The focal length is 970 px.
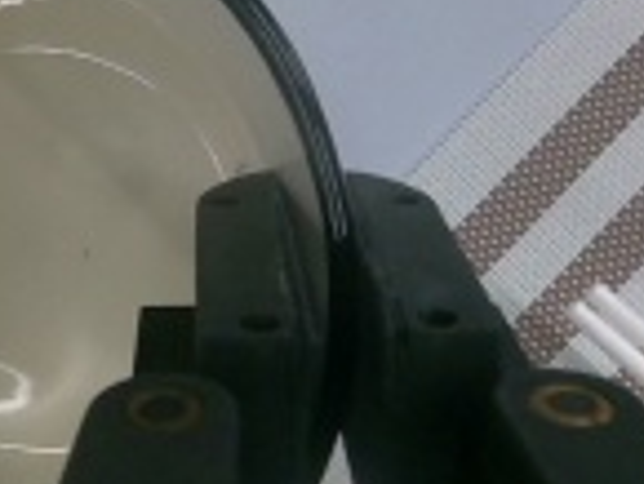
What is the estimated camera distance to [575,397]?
0.07 metres

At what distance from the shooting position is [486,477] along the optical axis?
7.6cm

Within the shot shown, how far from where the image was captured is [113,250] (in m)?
0.17

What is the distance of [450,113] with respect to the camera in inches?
8.45

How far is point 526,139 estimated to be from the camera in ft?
0.70

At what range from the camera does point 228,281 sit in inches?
3.30

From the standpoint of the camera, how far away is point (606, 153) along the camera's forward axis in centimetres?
21.5

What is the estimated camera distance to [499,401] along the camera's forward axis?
0.241ft

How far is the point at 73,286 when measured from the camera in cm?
16.9
